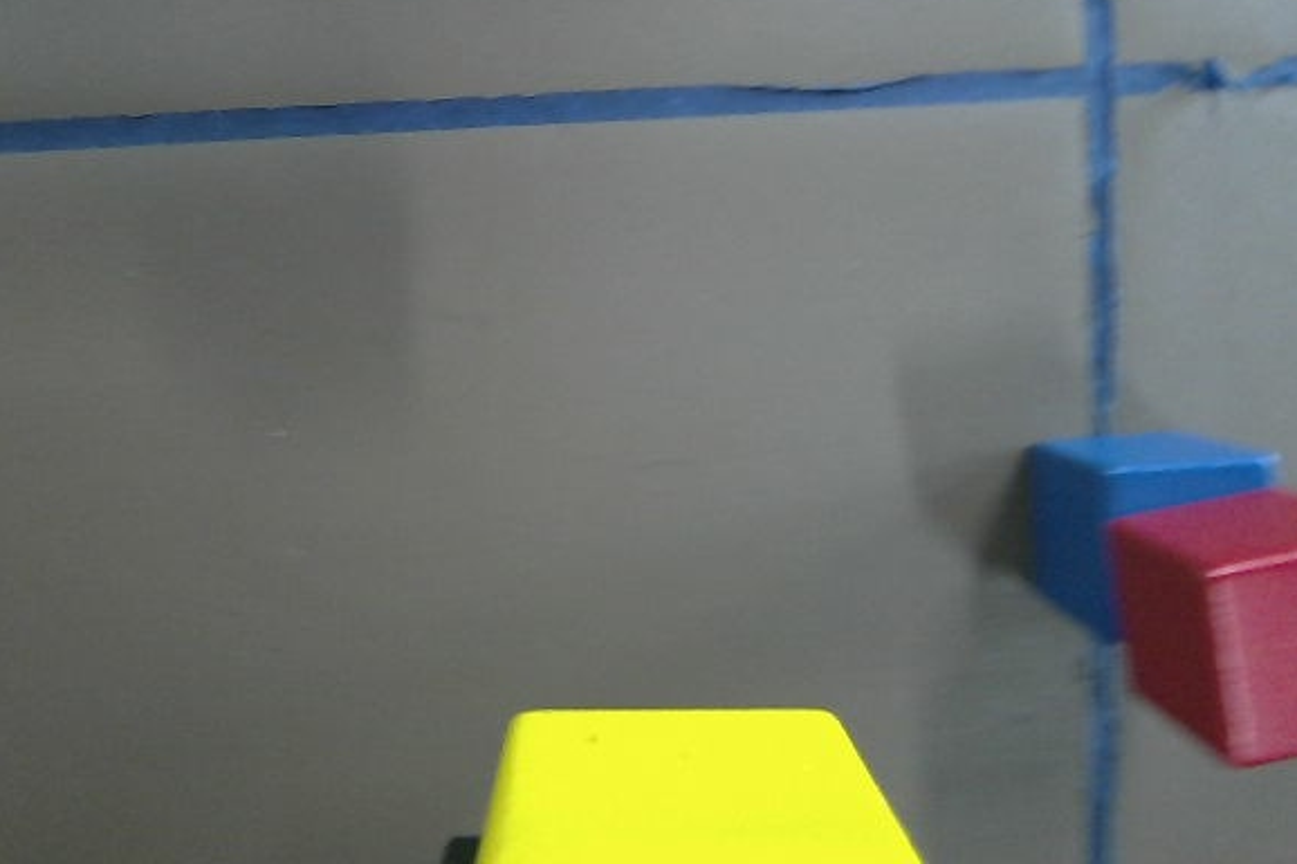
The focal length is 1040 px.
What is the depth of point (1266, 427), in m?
0.340
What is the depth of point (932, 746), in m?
0.342
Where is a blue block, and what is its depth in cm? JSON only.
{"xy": [1087, 481], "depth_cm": 30.1}
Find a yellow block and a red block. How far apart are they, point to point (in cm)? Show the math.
Yellow block: at (598, 786), depth ≈ 14.4 cm
Red block: at (1221, 577), depth ≈ 24.3 cm
Offset in the image plane ≈ 14.5 cm
Depth offset = 24.3 − 14.4 = 9.9 cm
Total distance = √(offset in the image plane² + depth offset²) = √(14.5² + 9.9²) = 17.6 cm
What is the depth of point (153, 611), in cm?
33.4
